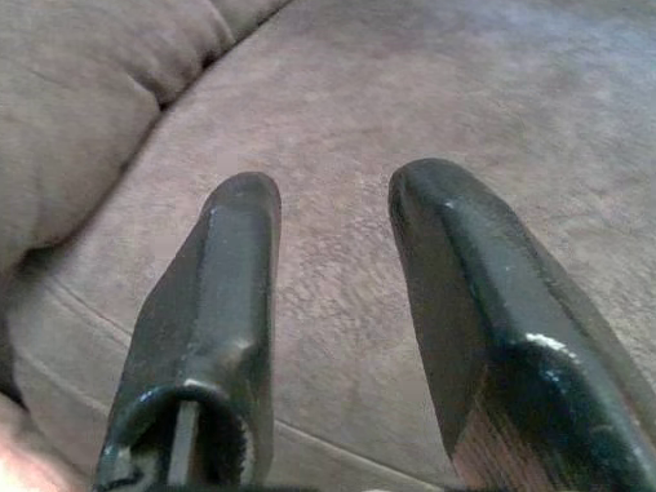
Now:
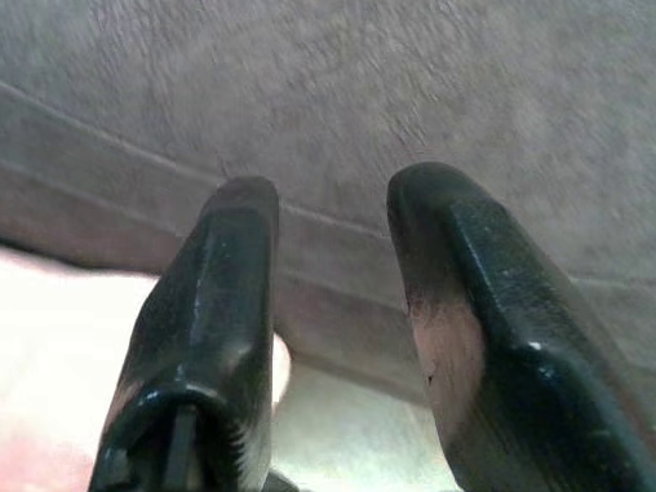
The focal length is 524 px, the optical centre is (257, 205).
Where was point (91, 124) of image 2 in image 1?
[291, 423]
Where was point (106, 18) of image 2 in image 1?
[307, 319]
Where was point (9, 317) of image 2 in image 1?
out of view
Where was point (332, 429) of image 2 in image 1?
out of view
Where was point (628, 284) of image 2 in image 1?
out of view
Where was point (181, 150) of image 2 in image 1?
[390, 452]
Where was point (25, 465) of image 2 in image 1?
out of view
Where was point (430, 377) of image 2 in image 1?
on the gripper
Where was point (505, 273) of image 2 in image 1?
on the gripper
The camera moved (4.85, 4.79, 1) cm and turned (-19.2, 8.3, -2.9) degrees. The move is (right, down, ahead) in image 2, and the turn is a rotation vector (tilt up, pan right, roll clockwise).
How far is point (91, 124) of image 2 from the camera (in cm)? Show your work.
Match in image 1: (291, 423)
Lens distortion: small
With the camera's turn undone = (291, 423) rotated by (19.2, -8.3, 2.9) degrees = (209, 236)
Shift in x = 209 - 91 = 118 px
Pixels from centre = 209 - 257 = -48 px
Depth = (focal length * move right - pixels from centre * move ahead) / shift = (524 * 4.85 - (-48) * 1) / 118 = (2541.4 - (-48)) / 118 = 2589.4 / 118 = 21.9 cm
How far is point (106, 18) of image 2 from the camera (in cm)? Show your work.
Match in image 1: (307, 319)
Lens distortion: small
With the camera's turn undone = (307, 319) rotated by (19.2, -8.3, 2.9) degrees = (229, 141)
Shift in x = 229 - 106 = 123 px
Pixels from centre = 229 - 257 = -28 px
Depth = (focal length * move right - pixels from centre * move ahead) / shift = (524 * 4.85 - (-28) * 1) / 123 = (2541.4 - (-28)) / 123 = 2569.4 / 123 = 20.9 cm
